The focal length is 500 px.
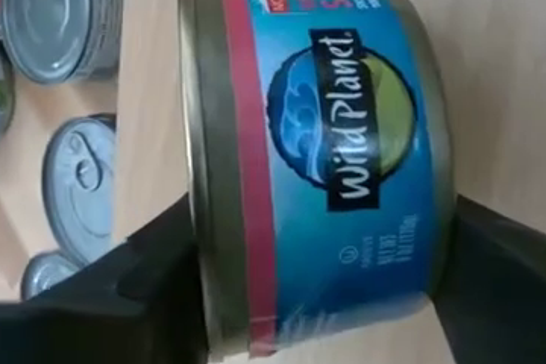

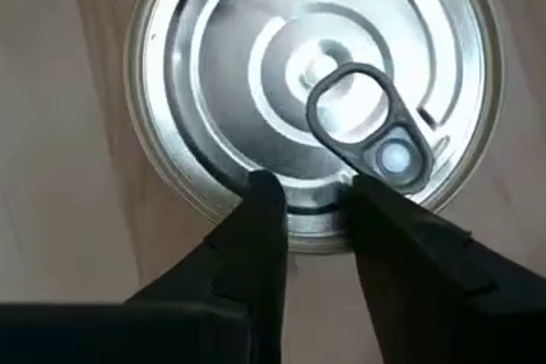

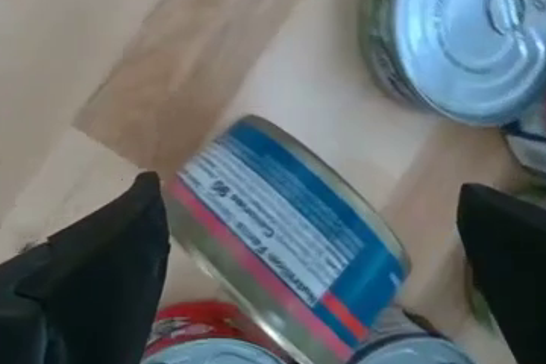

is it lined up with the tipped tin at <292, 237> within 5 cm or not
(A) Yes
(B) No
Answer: A
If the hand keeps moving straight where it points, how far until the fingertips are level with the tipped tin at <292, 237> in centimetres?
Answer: 1.7 cm
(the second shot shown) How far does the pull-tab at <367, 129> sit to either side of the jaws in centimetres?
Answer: 1.1 cm right
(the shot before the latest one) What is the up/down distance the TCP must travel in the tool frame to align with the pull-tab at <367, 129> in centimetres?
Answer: 1.2 cm up
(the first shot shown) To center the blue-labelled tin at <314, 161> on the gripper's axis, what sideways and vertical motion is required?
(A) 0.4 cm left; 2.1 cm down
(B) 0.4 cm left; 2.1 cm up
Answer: B
